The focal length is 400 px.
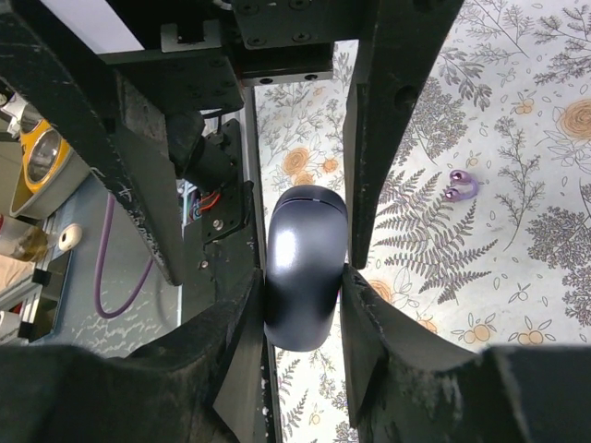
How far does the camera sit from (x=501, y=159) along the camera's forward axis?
1.155ft

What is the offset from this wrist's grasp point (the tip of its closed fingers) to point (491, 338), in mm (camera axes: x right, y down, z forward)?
(147, 69, 149)

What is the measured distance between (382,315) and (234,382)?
0.132 ft

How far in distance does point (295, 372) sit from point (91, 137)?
0.32m

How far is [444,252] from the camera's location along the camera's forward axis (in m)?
0.35

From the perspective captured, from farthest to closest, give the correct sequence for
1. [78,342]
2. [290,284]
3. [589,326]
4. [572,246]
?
[78,342] → [572,246] → [589,326] → [290,284]

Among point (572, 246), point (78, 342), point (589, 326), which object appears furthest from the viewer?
point (78, 342)

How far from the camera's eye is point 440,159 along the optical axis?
0.39 metres

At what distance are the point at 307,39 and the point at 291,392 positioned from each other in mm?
331

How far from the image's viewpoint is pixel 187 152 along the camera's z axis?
1.573 feet

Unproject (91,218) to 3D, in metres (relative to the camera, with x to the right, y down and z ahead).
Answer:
(-0.391, -0.006, 0.771)

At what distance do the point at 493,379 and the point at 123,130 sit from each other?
0.14 meters

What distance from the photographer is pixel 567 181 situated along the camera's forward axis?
12.31 inches

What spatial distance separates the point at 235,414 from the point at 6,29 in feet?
0.33

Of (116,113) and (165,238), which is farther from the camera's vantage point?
(165,238)

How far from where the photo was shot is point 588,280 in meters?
0.28

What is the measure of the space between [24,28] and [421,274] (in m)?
0.32

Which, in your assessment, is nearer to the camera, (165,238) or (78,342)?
(165,238)

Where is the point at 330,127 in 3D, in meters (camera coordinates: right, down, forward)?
(0.043, -0.116, 0.496)

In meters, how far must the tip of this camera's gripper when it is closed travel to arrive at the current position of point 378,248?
0.25

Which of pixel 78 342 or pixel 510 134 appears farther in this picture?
pixel 78 342

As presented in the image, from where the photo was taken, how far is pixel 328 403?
351 mm

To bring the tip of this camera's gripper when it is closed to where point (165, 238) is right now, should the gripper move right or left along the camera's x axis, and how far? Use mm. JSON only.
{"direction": "left", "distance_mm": 54}

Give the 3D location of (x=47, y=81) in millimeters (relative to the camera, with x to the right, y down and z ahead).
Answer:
(-68, -38, 110)

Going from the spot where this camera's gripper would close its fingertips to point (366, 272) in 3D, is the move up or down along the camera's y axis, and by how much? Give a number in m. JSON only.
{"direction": "down", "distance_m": 0.029}

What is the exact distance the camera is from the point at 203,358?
0.220 ft

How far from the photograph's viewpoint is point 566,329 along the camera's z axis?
0.27 meters
